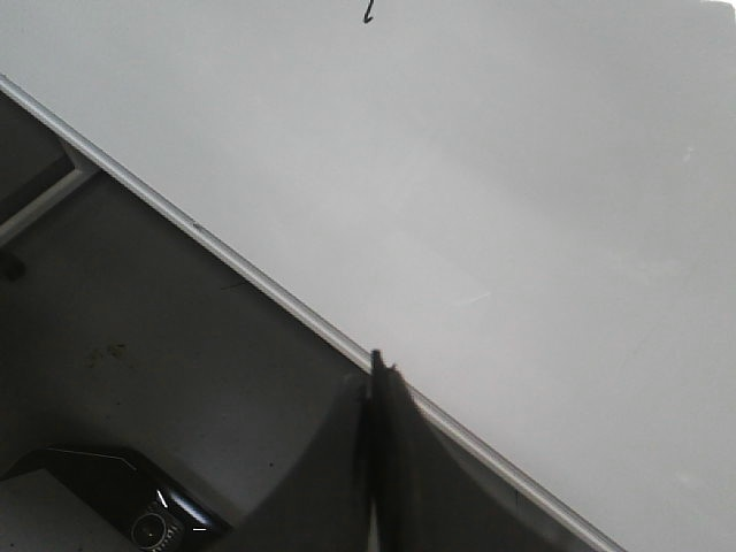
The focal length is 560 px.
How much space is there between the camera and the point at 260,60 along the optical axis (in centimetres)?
42.9

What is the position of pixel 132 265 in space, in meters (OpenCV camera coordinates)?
(-0.481, 0.003, 1.138)

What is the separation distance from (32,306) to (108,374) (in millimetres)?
206

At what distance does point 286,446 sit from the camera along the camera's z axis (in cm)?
101.7

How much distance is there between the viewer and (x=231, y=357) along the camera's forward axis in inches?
42.48

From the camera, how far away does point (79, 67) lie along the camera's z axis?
1.722 ft

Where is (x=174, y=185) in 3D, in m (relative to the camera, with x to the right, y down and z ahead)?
(-0.183, -0.072, 0.522)

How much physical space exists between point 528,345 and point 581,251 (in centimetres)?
8.3

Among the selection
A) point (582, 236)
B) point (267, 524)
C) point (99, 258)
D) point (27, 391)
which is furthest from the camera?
point (99, 258)

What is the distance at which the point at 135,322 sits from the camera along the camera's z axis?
1088 millimetres

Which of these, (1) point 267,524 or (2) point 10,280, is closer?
(1) point 267,524

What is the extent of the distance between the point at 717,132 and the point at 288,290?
34.0 centimetres

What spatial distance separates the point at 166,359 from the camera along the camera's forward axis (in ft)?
3.49

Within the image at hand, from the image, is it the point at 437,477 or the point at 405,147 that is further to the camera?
the point at 405,147

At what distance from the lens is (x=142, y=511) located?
0.84 meters

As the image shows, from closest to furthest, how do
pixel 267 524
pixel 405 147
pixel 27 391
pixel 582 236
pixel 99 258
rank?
pixel 267 524 → pixel 582 236 → pixel 405 147 → pixel 27 391 → pixel 99 258

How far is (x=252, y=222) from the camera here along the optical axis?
492mm

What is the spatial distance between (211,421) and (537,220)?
2.718 feet

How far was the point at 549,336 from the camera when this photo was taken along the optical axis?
39.4cm

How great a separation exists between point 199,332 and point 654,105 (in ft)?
3.11

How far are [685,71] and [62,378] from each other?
1.07m

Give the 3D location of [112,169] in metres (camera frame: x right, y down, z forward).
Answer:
(-0.250, -0.091, 0.546)

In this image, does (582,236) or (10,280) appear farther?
(10,280)
